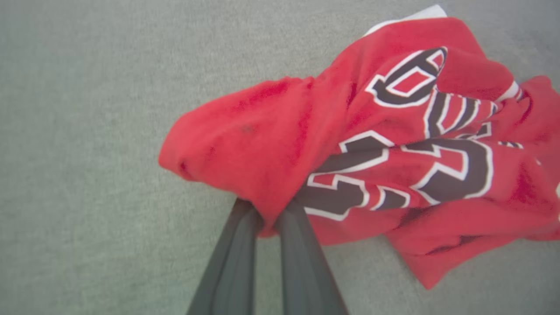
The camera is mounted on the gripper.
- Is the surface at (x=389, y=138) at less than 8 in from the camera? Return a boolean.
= True
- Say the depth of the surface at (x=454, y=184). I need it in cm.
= 9.8
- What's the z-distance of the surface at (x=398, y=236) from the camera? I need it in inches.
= 5.1
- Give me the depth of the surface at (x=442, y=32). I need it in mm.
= 132
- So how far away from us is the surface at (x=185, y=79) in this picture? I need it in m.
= 0.177
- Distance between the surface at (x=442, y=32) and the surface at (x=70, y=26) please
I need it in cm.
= 32.2
